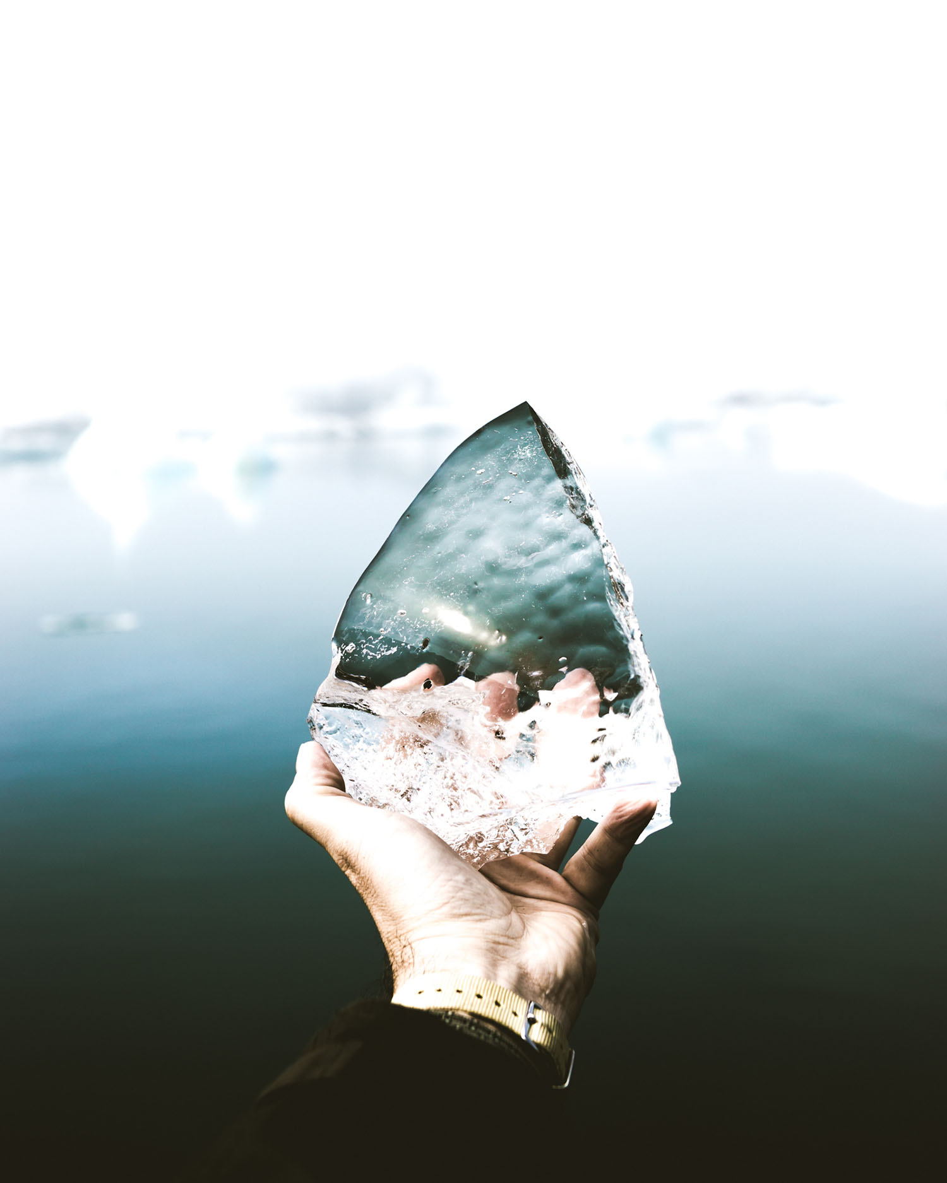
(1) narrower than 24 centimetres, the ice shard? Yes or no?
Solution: Yes.
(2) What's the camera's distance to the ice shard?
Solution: The ice shard is at a depth of 45.1 centimetres.
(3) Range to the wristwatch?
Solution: The distance from the camera to the wristwatch is 35.5 centimetres.
